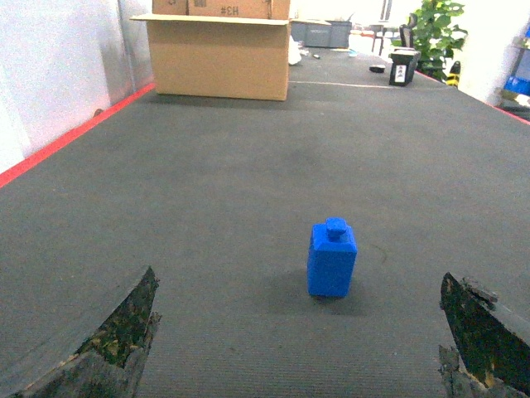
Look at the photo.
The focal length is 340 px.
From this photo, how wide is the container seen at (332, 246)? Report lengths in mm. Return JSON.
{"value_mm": 48}

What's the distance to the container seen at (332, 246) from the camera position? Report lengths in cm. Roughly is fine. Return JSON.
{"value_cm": 35}

